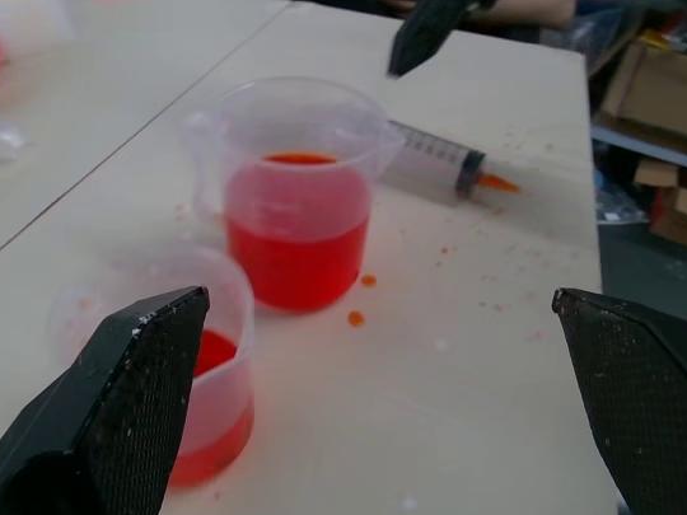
The distance between the lens and the point at (x=501, y=293) is 321 mm.
The point at (x=459, y=260) and the point at (x=481, y=181) are 98 mm apart.
The image puts the point at (x=585, y=253) at a depth of 356 mm.
The point at (x=629, y=464) is at a depth of 77 mm.
Along the camera's viewing axis, the point at (x=481, y=181) is 406 mm out.
Seen from the camera, the point at (x=459, y=260) lies at a depth of 339 mm.
